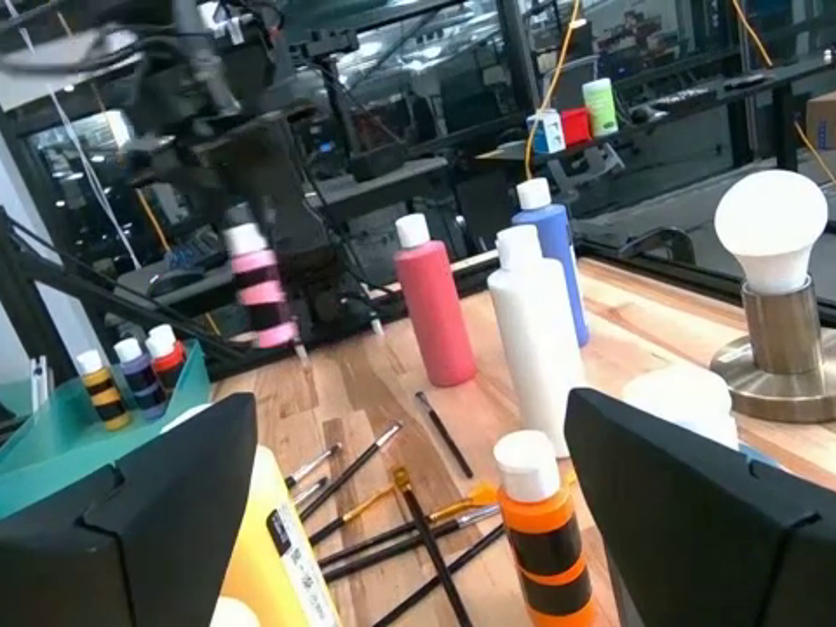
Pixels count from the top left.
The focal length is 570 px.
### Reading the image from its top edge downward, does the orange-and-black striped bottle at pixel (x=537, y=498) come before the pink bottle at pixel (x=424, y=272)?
no

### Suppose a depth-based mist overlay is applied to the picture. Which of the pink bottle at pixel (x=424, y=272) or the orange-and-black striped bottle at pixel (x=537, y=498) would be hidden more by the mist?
the pink bottle

